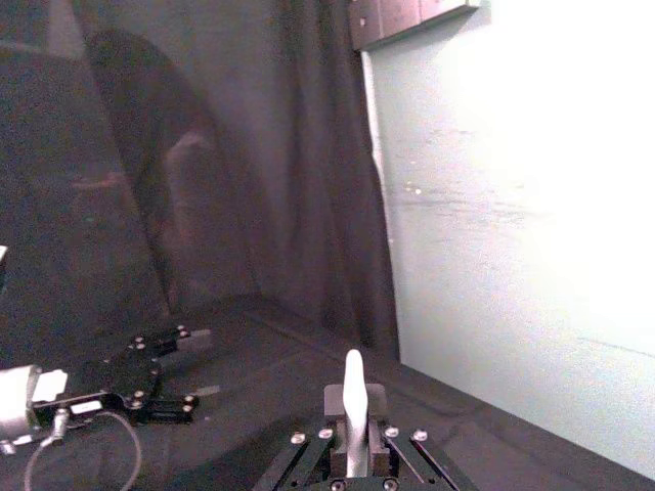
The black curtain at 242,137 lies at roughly 81.9 cm from the camera.
